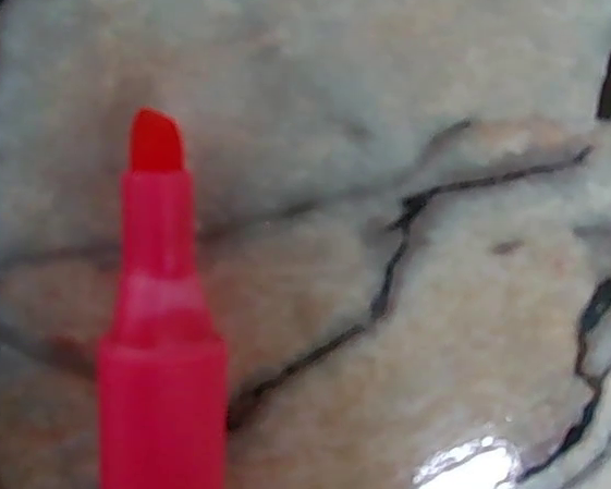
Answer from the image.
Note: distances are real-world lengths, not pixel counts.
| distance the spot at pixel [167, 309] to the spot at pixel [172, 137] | 2.1 cm |
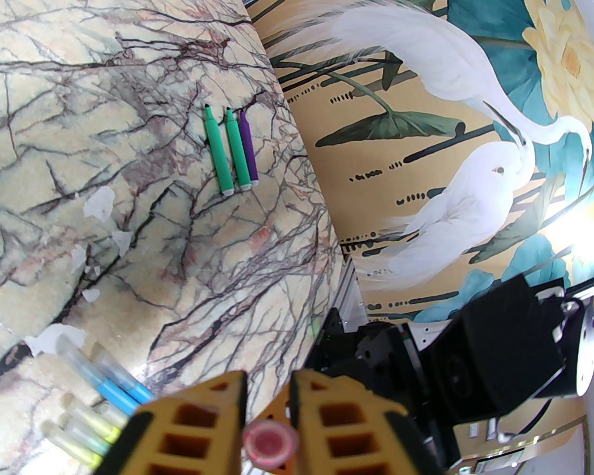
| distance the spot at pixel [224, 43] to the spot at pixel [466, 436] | 354.2 cm |
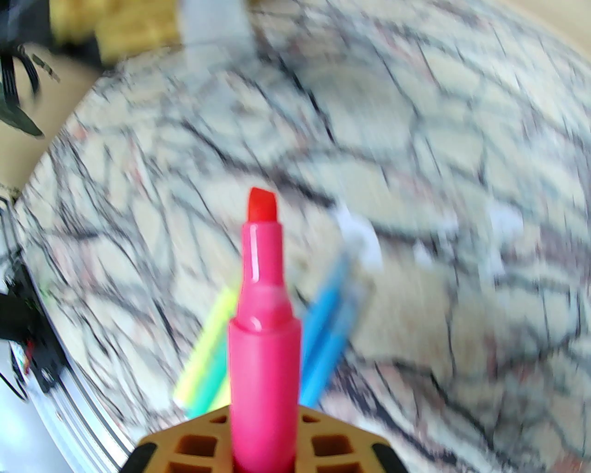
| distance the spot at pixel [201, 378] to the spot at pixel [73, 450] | 22.2 cm |
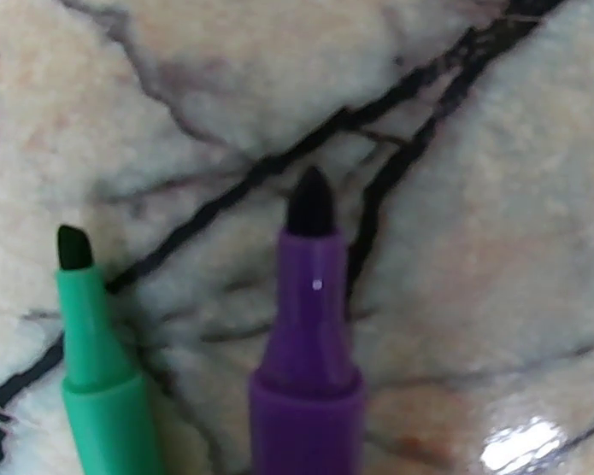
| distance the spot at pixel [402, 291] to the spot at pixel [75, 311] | 5.2 cm |
